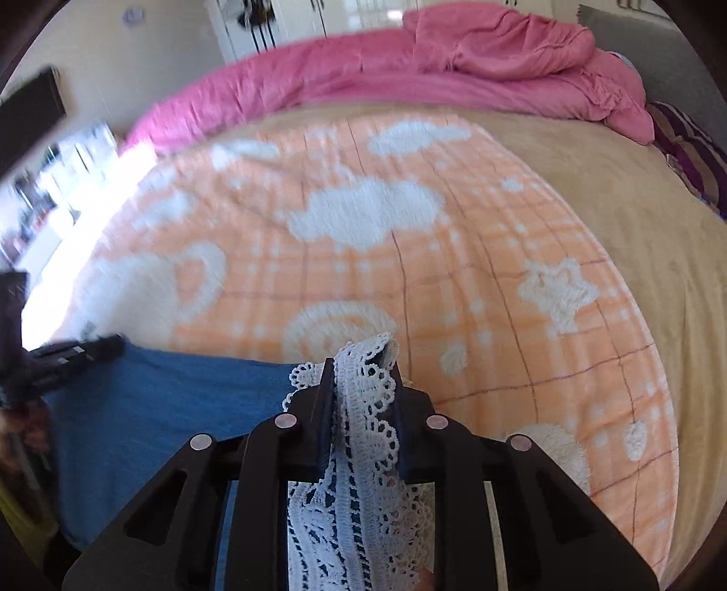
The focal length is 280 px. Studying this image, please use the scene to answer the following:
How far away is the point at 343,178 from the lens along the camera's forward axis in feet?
0.93

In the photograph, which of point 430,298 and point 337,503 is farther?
point 430,298

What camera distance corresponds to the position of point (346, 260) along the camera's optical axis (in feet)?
0.70

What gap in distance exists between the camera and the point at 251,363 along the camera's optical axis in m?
0.16

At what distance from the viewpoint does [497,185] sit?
0.24m

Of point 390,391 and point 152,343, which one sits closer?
point 390,391

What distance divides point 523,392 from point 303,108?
707 mm

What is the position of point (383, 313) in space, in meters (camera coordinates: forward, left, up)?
(0.178, -0.014, -0.009)

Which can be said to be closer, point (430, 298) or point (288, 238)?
point (430, 298)

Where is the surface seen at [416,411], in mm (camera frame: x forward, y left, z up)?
(83, -18, -36)

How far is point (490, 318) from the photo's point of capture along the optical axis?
0.16 meters

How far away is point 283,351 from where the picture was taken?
0.17m

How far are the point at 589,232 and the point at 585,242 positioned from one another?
0.068ft

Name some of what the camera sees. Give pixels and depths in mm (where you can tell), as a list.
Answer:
- lace hem (363, 409)
- pink duvet (409, 77): 434 mm
- blue pants (159, 409): 140 mm
- blanket (454, 254): 189 mm

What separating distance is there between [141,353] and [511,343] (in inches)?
10.79

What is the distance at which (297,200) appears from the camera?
0.27 m

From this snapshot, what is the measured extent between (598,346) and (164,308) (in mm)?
355

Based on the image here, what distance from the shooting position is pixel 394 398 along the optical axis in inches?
3.70
